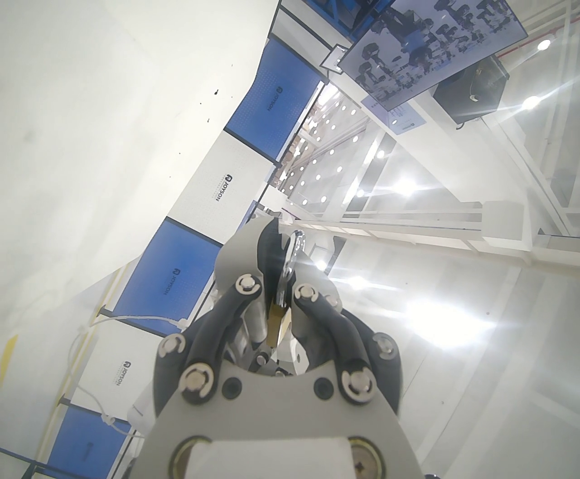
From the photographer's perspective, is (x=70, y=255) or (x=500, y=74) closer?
(x=70, y=255)

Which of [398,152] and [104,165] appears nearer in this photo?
[104,165]

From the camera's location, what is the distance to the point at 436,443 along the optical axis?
117.45 inches

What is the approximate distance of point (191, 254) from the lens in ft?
9.868

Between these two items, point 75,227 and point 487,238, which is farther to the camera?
point 487,238

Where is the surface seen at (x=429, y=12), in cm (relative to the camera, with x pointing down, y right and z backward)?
(-144.9, 94.9, -122.7)

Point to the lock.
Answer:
(276, 326)

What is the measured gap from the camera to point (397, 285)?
451.6cm

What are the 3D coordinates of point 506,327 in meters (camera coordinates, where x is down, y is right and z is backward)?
(1.270, 3.248, -2.874)

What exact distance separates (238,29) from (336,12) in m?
2.180

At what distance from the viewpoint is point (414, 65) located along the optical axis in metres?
1.702

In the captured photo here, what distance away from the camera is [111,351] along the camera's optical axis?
3030mm

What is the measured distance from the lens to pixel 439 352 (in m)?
3.430

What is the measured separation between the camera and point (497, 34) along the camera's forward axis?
1.095 m

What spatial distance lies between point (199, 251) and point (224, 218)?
0.579m

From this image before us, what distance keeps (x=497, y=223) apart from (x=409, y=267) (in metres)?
1.836

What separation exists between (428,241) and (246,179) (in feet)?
12.340

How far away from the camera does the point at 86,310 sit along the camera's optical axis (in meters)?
2.473
